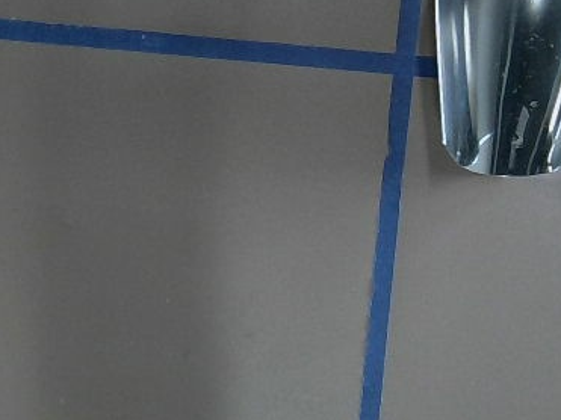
### For this image, determine the depth of point x=319, y=100. A rough figure will do.
around 13 inches

### Depth to point x=71, y=101, please. A rough figure will do.
around 13 inches

### Estimate how far from the lens point x=375, y=236 is. A rough figure will do.
around 13 inches

### How far away does point x=235, y=206 sit from the point where this was shot? A rough figure will do.
around 13 inches

### Could you estimate how far point x=86, y=225 is from the camera? A rough figure will do.
around 14 inches

### I'd like to know the distance between point x=8, y=142 and point x=135, y=290. A rough figure will do.
around 4 inches

